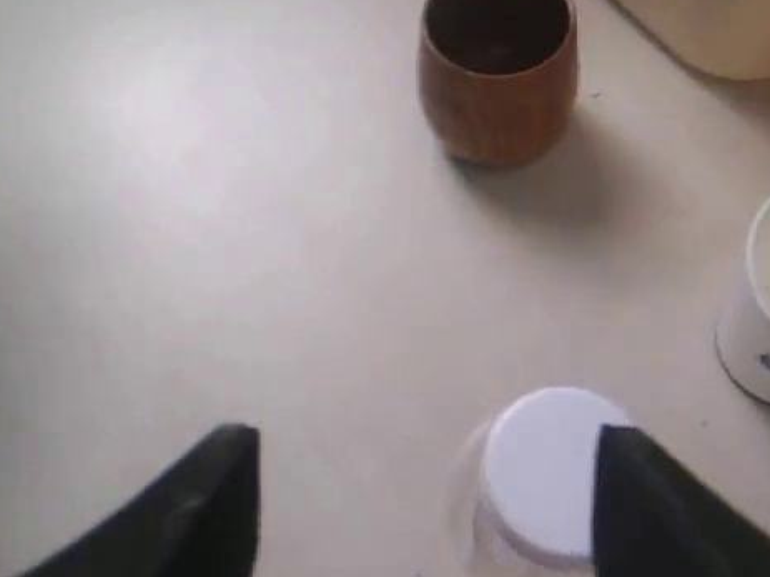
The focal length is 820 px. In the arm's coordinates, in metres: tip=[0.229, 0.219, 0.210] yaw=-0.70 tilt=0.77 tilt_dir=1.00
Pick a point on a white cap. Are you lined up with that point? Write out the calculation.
White cap: at (546, 474)
Where the gripper would land if it went straight down: (488, 570)
Error right in the image: about 0.020 m
Error up in the image: about 0.013 m
Image right, in the arm's axes = (cos(yaw), sin(yaw)) = (cos(-0.70), sin(-0.70)) = (0.765, -0.644)
Image up, in the arm's axes = (-sin(yaw), cos(yaw)) = (0.644, 0.765)
Move = error right * image right + error up * image up = 0.020 * (0.765, -0.644) + 0.013 * (0.644, 0.765) = (0.024, -0.003) m
Goal = tip + move = (0.229, 0.219) + (0.024, -0.003) = (0.253, 0.216) m
Length of the move = sqrt(0.024^2 + (-0.003)^2) = 0.024 m
Lined up (within 0.02 m)? 0.024 >= 0.02, so no
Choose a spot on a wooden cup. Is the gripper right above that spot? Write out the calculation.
Wooden cup: at (499, 60)
Where the gripper would land if it went straight down: (488, 570)
Error right in the image: about 0.010 m
Error up in the image: about 0.232 m
Image right, in the arm's axes = (cos(yaw), sin(yaw)) = (cos(-0.70), sin(-0.70)) = (0.765, -0.644)
Image up, in the arm's axes = (-sin(yaw), cos(yaw)) = (0.644, 0.765)
Move = error right * image right + error up * image up = 0.010 * (0.765, -0.644) + 0.232 * (0.644, 0.765) = (0.157, 0.171) m
Goal = tip + move = (0.229, 0.219) + (0.157, 0.171) = (0.386, 0.390) m
Length of the move = sqrt(0.157^2 + 0.171^2) = 0.232 m
Lined up (within 0.02 m)? 0.232 >= 0.02, so no
